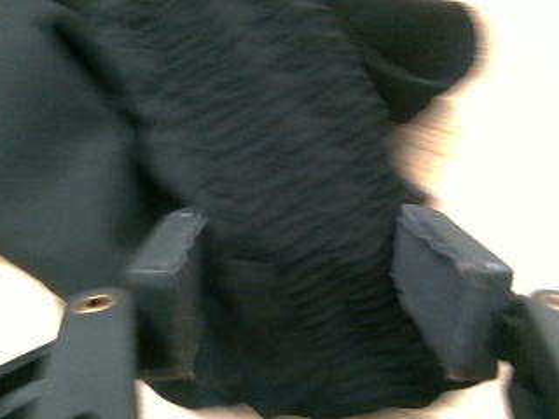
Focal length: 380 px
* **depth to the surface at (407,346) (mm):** 112
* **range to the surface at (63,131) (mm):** 170
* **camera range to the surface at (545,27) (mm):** 197
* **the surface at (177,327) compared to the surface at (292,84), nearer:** surface at (177,327)
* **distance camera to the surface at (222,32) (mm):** 103
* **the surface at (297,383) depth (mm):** 119
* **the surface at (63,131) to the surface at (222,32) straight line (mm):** 108
